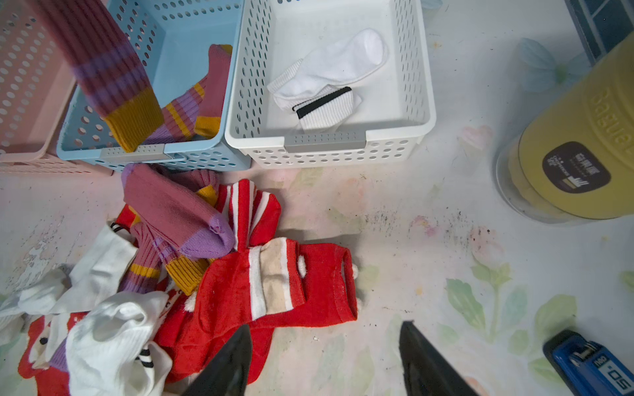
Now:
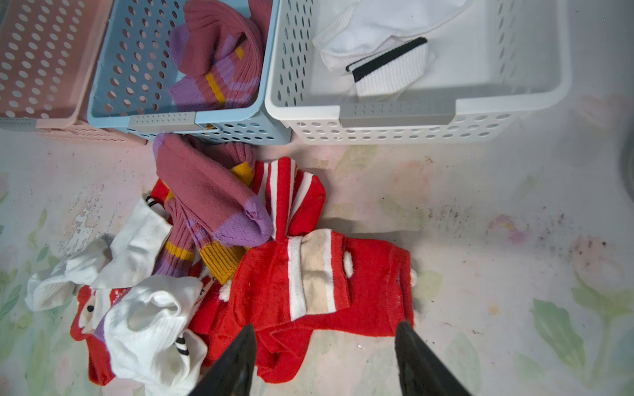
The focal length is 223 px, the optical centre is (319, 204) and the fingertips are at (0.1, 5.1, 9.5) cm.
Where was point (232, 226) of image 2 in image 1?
[197, 240]
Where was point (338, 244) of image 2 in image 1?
[292, 249]
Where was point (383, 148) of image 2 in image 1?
[328, 170]
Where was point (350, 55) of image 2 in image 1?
[297, 98]
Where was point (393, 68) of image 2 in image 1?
[328, 109]
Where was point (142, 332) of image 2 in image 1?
[107, 343]
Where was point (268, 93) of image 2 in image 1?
[227, 127]
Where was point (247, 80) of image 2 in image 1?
[210, 118]
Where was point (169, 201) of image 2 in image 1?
[135, 225]
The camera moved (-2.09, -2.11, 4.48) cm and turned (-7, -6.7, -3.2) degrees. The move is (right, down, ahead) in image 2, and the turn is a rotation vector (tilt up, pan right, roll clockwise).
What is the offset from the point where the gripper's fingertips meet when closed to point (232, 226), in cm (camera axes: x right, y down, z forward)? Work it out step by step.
Same point in image 1: (197, 240)
Lens distortion: small, but non-square pixels can throw off triangulation
Estimated depth ≈ 22.0 cm
Right of the camera ≈ -8.6 cm
Down from the camera ≈ 2.0 cm
From the fingertips = (right, down, depth) - fingertips = (-8.6, 2.0, 22.0) - (0.1, 5.1, 9.5) = (-8.7, -3.1, 12.5) cm
Between the fingers? no
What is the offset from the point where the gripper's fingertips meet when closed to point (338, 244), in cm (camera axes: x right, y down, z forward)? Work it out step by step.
Same point in image 1: (292, 249)
Lens distortion: small
With the camera's turn undone = (292, 249) rotated by (7, 6.7, 3.2) degrees = (317, 220)
Parallax in y = 220 - 244 = -24 px
Pixels from centre = 220 - 204 = 16 px
Depth = (focal length × move down - pixels from centre × move ahead) / parallax = (223 × (-2.11) - 16 × 4.48) / (-24) = (-470.53 - 71.68) / (-24) = -542.21 / (-24) = 22.6 cm
Right of the camera ≈ 1.9 cm
Down from the camera ≈ 3.7 cm
From the fingertips = (right, down, depth) - fingertips = (1.9, 3.7, 22.6) - (0.1, 5.1, 9.5) = (1.8, -1.4, 13.1) cm
Between the fingers? no
